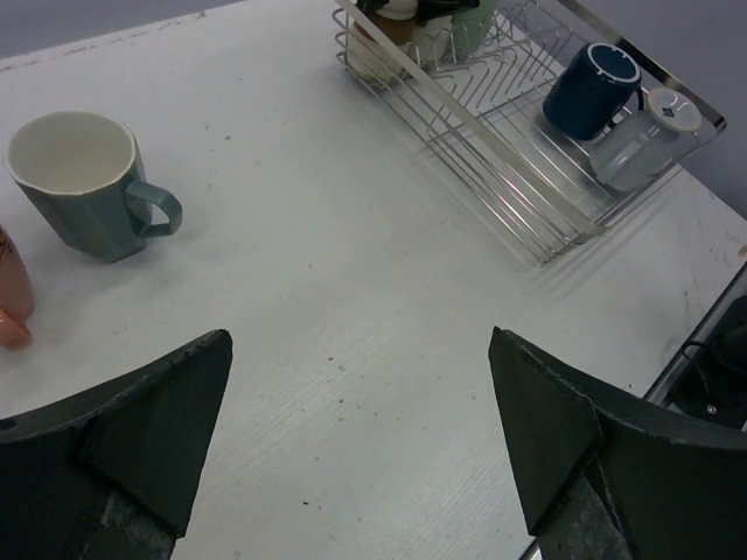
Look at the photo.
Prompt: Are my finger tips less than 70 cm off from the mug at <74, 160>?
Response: yes

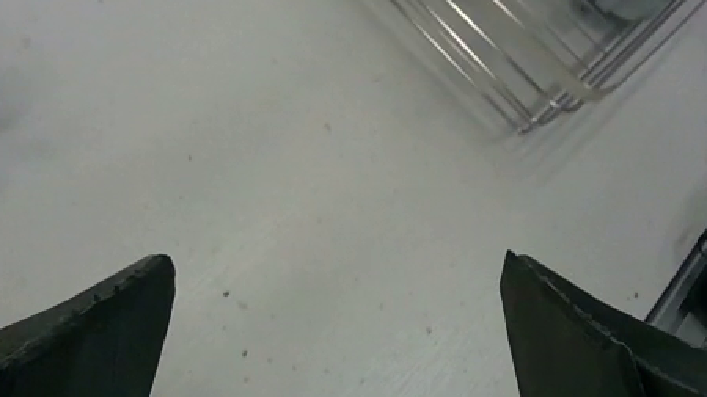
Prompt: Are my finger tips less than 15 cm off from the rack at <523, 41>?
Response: no

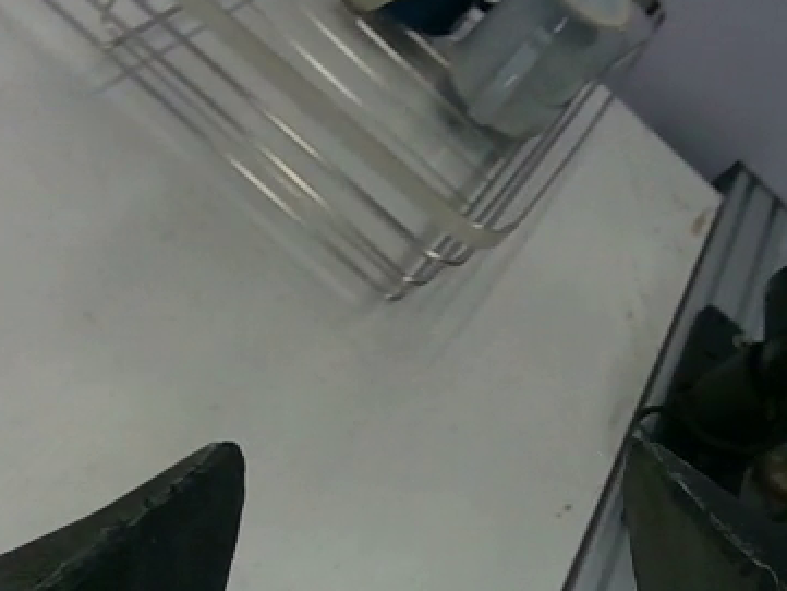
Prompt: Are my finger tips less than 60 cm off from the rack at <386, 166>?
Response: yes

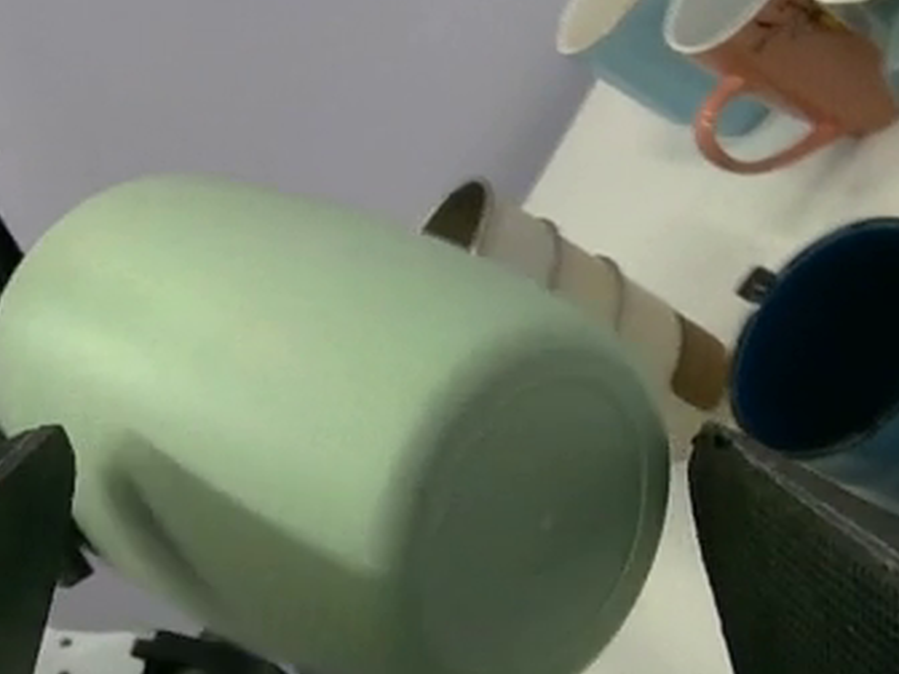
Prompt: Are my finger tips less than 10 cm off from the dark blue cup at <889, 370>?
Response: no

